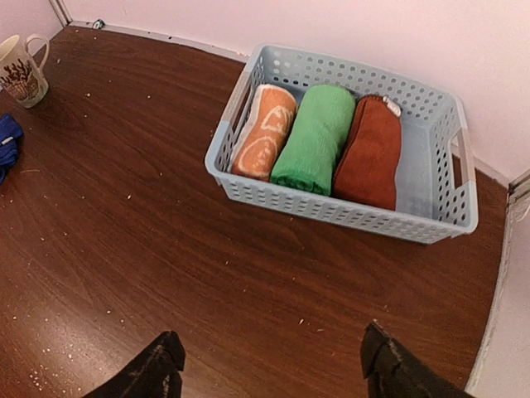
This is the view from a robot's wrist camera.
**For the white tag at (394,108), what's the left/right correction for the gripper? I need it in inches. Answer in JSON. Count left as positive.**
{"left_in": -6.0}

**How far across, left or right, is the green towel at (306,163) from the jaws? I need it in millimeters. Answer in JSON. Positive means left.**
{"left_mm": -35}

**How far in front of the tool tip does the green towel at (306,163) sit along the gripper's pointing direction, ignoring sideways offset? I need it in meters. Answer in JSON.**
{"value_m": 0.202}

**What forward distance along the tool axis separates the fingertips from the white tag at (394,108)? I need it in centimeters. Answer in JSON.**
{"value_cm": 26.6}

